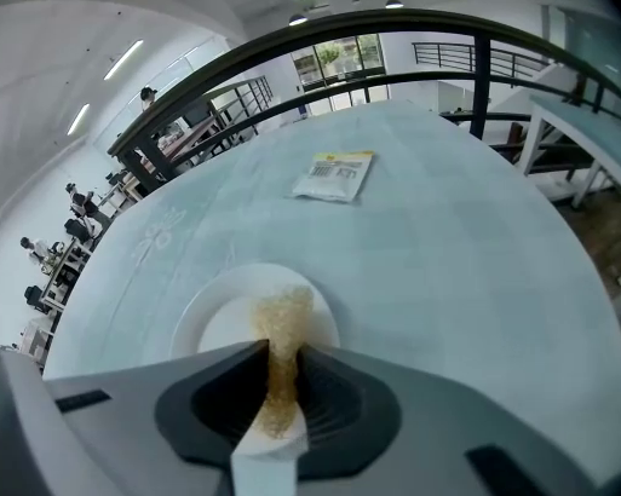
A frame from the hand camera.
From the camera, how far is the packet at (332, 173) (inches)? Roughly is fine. 9
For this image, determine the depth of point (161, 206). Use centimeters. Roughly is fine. 40
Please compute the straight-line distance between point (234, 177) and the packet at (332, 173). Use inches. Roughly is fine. 9
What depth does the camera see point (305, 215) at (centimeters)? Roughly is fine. 21
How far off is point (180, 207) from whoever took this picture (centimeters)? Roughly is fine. 35
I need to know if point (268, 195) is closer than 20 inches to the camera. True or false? true
